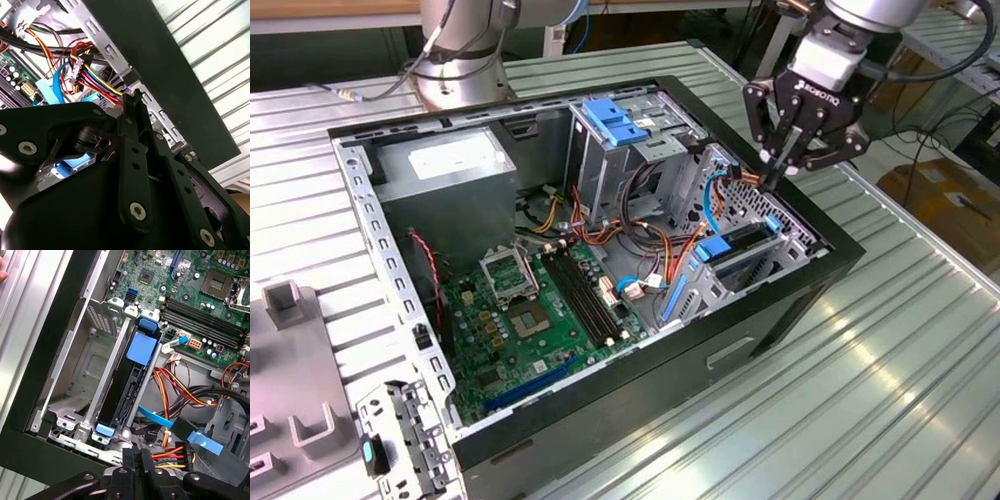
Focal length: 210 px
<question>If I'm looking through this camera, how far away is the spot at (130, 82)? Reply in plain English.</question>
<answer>About 170 millimetres from the camera.</answer>
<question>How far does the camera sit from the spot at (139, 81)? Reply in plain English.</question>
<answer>Roughly 169 millimetres.</answer>
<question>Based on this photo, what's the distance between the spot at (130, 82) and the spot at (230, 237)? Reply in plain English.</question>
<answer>The distance is about 123 millimetres.</answer>
